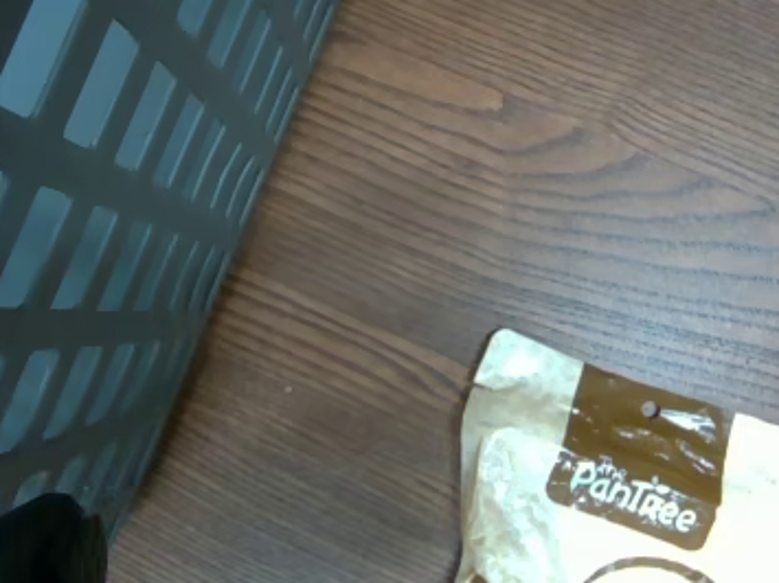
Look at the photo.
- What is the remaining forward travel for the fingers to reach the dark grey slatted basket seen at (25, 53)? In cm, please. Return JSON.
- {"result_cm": 5.8}
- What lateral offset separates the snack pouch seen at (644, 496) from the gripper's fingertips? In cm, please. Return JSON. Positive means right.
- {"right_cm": 8.8}
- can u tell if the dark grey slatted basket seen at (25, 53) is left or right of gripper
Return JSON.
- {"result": "left"}
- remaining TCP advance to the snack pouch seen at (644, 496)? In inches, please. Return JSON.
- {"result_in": 6.3}
